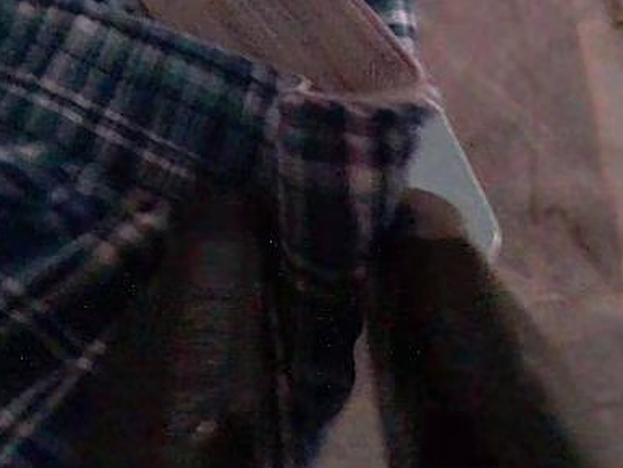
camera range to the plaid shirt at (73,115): 108 mm.
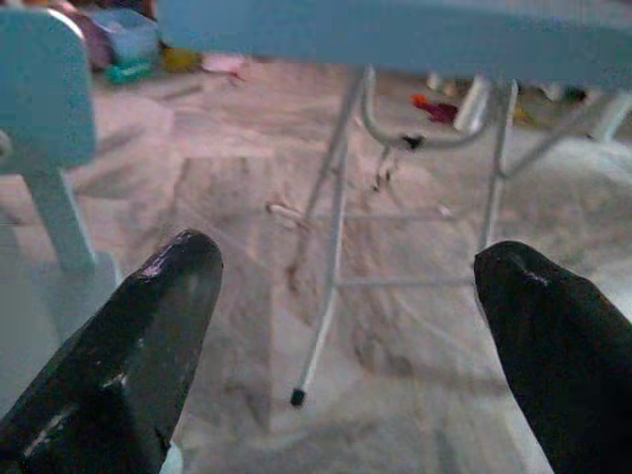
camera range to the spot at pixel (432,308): 1004 mm.
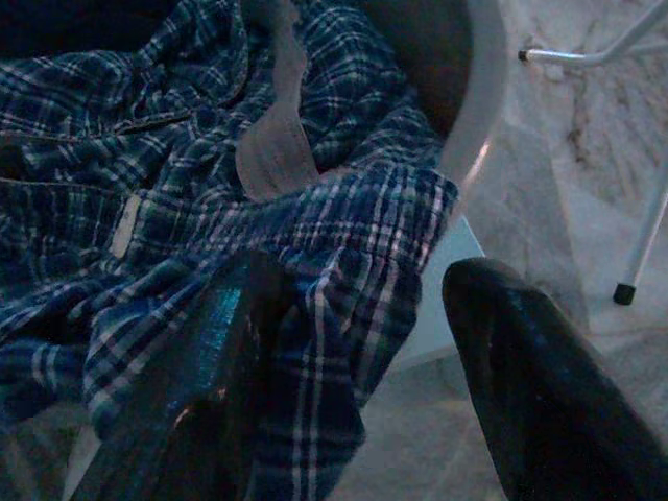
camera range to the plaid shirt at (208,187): 190 mm.
